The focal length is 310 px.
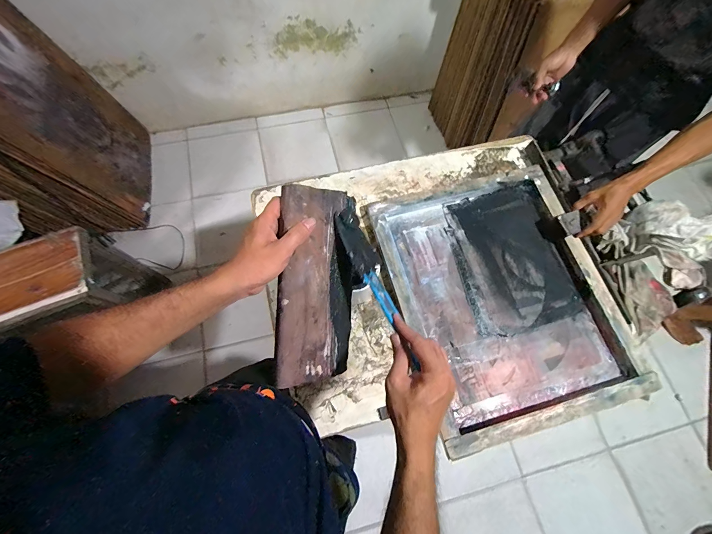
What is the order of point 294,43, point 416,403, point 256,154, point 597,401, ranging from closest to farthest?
point 416,403
point 597,401
point 294,43
point 256,154

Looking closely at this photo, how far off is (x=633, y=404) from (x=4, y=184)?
2.726 meters

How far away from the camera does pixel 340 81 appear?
175.6cm

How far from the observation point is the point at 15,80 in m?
1.063

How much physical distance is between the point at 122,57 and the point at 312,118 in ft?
3.085

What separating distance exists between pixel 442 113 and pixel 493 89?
1.463 ft

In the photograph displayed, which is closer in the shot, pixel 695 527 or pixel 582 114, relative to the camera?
pixel 582 114

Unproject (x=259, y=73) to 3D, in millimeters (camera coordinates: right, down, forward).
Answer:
(-508, -1021, 1616)

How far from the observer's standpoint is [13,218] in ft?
3.826

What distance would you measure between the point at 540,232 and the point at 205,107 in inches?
71.42

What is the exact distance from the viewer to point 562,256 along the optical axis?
0.759m

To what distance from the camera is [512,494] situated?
1222 millimetres

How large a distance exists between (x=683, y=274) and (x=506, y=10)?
1133 millimetres

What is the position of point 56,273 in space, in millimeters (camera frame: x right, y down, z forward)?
(-888, 20, 910)

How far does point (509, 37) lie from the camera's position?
1.228m

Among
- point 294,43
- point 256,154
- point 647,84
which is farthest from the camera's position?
point 256,154

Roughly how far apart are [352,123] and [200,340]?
4.864 ft

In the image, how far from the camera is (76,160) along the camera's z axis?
122.4 centimetres

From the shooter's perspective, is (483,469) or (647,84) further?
(483,469)

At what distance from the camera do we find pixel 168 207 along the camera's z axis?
161.6 cm

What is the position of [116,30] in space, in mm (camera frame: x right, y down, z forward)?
(-1046, -1032, 1341)

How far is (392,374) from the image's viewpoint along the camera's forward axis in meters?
0.356

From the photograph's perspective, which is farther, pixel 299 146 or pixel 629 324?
pixel 299 146
